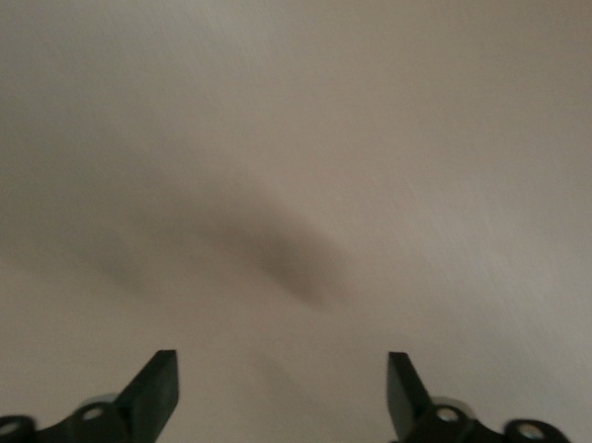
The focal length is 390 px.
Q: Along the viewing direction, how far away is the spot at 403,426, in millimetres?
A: 122 millimetres from the camera.
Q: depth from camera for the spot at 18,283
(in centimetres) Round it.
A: I'd estimate 21 centimetres.
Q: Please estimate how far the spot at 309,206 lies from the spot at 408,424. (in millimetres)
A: It's about 113 millimetres.
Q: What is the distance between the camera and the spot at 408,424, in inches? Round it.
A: About 5 inches from the camera.
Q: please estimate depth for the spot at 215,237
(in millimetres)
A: About 206 millimetres from the camera.
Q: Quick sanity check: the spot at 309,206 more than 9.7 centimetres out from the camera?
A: Yes
